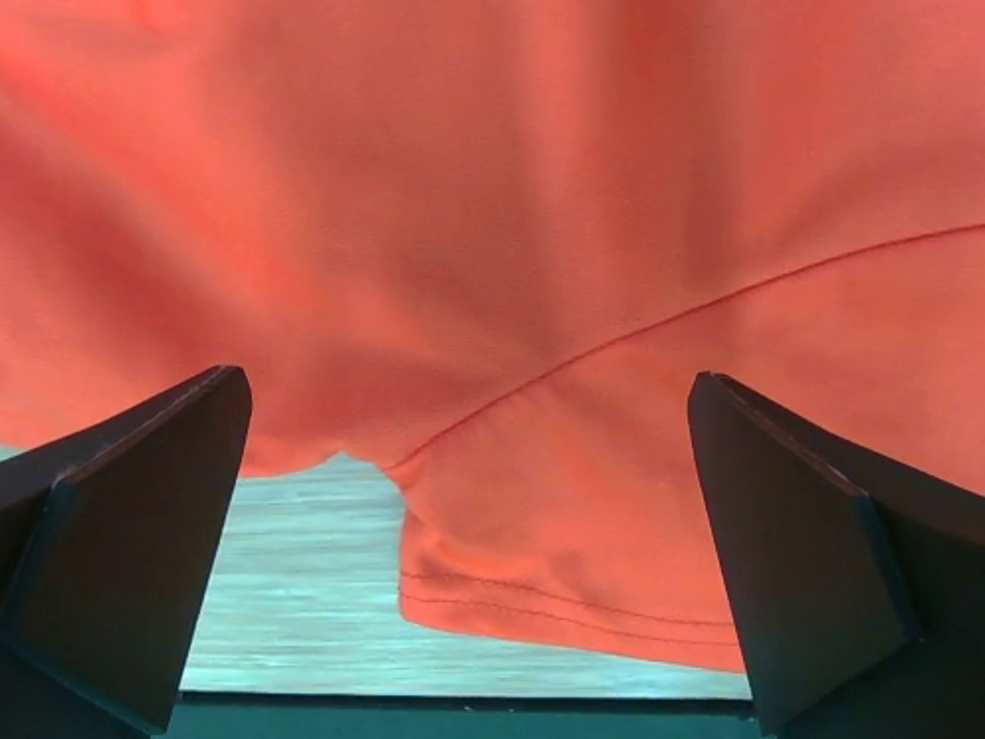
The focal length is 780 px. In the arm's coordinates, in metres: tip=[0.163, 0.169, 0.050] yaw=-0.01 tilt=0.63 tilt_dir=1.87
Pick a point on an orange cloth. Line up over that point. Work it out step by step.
Orange cloth: pixel (480, 129)
Going straight down, the gripper lands at: (501, 325)
Offset right in the picture ~ -0.005 m
Offset up in the picture ~ 0.046 m
Picture right, in the arm's axes = (cos(yaw), sin(yaw)) = (cos(-0.01), sin(-0.01)) = (1.000, -0.010)
Picture up, in the arm's axes = (-sin(yaw), cos(yaw)) = (0.010, 1.000)
Move = offset right * picture right + offset up * picture up = -0.005 * (1.000, -0.010) + 0.046 * (0.010, 1.000) = (-0.005, 0.046) m
Target = tip + move = (0.163, 0.169) + (-0.005, 0.046) = (0.158, 0.215) m
Length of the move = sqrt((-0.005)**2 + 0.046**2) = 0.046 m
Lined up before moving (within 0.02 m)? 0.046 >= 0.02, so no
